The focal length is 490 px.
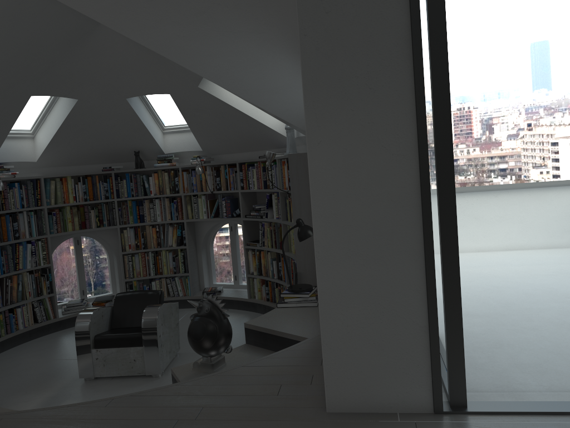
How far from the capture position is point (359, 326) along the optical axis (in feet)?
7.95

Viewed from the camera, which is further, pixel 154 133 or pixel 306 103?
pixel 154 133

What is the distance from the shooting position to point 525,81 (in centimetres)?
1649

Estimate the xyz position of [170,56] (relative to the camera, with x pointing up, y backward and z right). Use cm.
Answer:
(98, -340, -79)

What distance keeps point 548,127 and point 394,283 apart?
53.6 ft

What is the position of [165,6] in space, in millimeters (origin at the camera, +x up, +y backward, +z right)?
(1143, -2938, -711)

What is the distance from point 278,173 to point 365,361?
12.0ft

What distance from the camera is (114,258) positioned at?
734cm

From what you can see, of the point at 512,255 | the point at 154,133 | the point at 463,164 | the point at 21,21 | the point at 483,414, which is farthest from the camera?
the point at 463,164

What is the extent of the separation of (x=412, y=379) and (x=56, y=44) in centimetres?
453

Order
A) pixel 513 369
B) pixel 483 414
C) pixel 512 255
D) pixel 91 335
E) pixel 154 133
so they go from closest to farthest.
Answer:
pixel 483 414, pixel 513 369, pixel 91 335, pixel 512 255, pixel 154 133

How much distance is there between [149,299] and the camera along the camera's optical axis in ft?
17.3

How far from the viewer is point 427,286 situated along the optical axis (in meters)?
2.34

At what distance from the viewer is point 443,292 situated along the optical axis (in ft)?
7.83

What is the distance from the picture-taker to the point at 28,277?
6.27 metres

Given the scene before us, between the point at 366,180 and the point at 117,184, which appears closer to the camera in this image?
the point at 366,180

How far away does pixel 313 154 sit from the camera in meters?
2.39

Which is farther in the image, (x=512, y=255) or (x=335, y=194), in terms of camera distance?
(x=512, y=255)

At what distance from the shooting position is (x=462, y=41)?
1749 centimetres

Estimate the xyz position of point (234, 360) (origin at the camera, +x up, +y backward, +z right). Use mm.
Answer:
(-1209, -3707, -383)

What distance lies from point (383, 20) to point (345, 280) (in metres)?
1.24

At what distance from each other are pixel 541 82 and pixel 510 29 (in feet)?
6.80

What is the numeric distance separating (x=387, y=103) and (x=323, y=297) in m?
0.99
